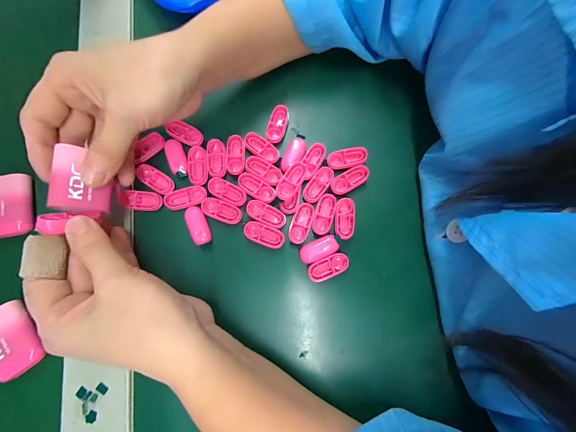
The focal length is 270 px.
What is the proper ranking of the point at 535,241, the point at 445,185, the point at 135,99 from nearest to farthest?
the point at 535,241 → the point at 135,99 → the point at 445,185

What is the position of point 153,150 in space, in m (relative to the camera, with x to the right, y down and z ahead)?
(-0.116, -0.056, 0.235)

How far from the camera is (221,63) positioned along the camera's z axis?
19.4 centimetres

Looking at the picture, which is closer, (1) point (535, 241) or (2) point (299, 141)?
(1) point (535, 241)

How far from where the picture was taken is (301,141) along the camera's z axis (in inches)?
9.34

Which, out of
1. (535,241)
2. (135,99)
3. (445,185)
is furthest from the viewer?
(445,185)

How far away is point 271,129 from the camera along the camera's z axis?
242mm

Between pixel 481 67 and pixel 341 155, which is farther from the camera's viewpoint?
pixel 341 155

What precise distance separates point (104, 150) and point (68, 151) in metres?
0.025

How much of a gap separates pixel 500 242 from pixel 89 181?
256 mm

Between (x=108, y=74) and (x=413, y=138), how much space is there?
24.1cm

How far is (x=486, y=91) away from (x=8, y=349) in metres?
0.381

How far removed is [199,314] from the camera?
175 millimetres

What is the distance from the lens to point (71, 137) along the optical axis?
190mm

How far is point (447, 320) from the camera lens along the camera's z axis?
201 mm

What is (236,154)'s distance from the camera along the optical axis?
0.792 ft

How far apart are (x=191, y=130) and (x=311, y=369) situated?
0.234 m

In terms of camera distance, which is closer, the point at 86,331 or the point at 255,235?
the point at 86,331

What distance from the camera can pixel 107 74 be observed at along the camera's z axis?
0.165 metres

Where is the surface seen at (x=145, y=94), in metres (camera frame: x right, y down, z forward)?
(-0.087, -0.075, 0.168)

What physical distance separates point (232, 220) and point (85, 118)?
12.5 centimetres

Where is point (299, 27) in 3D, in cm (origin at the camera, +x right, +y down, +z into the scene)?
(0.9, -14.6, 21.3)

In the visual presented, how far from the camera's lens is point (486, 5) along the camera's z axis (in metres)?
0.168
